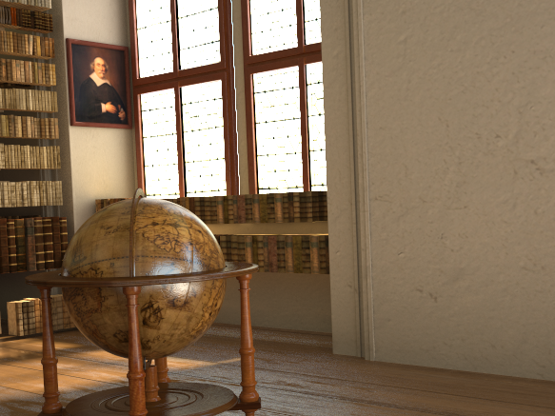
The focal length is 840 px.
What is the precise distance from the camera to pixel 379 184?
269 inches

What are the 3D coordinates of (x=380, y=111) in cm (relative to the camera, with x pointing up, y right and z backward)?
(77, 83, -681)

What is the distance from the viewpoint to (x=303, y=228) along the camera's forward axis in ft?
28.7

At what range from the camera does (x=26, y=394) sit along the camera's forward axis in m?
6.24

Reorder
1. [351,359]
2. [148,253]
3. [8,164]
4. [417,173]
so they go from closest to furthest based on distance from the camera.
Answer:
[148,253], [417,173], [351,359], [8,164]

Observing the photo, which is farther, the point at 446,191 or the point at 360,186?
the point at 360,186

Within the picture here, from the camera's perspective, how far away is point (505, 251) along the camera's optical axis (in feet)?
19.9

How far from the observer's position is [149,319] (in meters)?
4.39

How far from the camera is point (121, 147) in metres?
10.5

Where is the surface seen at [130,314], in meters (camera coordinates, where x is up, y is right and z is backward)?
(-0.53, -0.73, -4.22)

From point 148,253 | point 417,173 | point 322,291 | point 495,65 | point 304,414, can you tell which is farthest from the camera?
point 322,291

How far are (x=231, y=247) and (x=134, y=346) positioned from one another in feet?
14.3

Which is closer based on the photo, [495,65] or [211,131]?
[495,65]

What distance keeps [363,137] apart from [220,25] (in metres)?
3.14

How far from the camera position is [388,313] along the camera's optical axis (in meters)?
6.80

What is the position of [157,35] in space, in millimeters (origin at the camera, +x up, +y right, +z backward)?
(2031, -1412, -10213)

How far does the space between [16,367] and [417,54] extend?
14.1 feet

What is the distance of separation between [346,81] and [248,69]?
2189 mm

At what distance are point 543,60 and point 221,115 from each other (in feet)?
14.5

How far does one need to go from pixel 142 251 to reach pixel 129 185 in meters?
6.30

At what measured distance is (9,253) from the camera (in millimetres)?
9298

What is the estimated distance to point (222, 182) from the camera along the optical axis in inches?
375

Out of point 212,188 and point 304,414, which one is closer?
point 304,414
